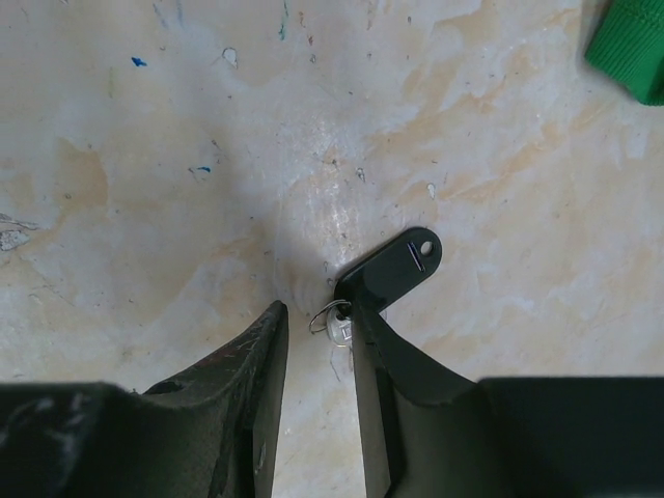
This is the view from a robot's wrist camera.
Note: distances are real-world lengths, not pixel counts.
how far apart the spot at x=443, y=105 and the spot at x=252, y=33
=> Straight line: 7.0 cm.
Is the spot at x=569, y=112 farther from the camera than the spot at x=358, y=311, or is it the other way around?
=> The spot at x=569, y=112.
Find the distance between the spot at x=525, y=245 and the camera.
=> That's 17.9 cm.
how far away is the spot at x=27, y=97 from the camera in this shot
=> The spot at x=27, y=97 sits about 11.0 cm away.
